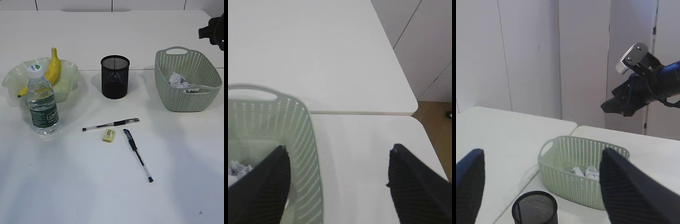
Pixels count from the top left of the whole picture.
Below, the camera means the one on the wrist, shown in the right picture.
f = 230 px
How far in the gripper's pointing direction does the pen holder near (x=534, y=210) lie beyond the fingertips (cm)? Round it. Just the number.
25
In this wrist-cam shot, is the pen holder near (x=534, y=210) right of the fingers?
no
